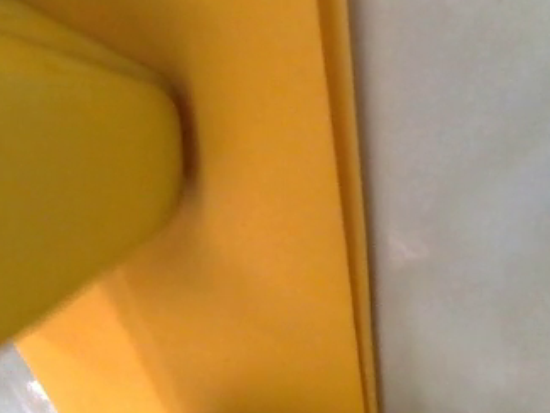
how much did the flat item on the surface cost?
can't tell from the photo
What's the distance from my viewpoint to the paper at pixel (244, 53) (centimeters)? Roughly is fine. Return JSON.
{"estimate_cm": 7}
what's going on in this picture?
it's a blurry close-up of a flat, layered orange-yellow item that looks like folded paper, lying on a pale gray surface, with a rounded yellow shape coming in from the left.
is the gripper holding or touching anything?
it's not clear, but the rounded yellow shape on the left, which may be a gripper finger, is right over the orange-yellow paper-like item and doesn't visibly grasp it.
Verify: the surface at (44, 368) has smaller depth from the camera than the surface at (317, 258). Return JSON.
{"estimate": false}
